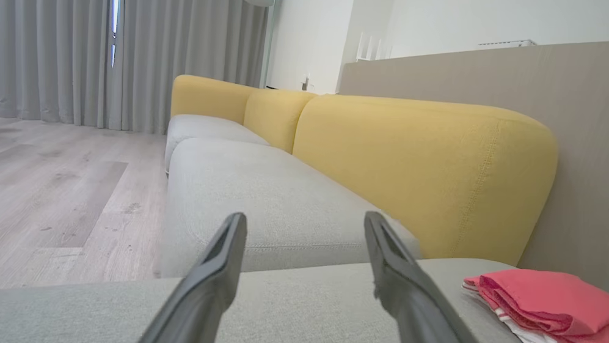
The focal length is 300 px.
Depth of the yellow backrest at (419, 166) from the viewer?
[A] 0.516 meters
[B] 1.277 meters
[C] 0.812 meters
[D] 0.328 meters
[C] 0.812 meters

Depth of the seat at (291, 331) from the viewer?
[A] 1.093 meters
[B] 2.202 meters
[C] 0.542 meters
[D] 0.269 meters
[D] 0.269 meters

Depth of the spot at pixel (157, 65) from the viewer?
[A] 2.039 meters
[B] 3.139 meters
[B] 3.139 meters

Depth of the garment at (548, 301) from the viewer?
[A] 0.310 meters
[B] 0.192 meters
[A] 0.310 meters

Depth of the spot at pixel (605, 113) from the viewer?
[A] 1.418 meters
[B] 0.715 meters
[B] 0.715 meters

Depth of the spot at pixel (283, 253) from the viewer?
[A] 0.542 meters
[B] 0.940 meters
[A] 0.542 meters

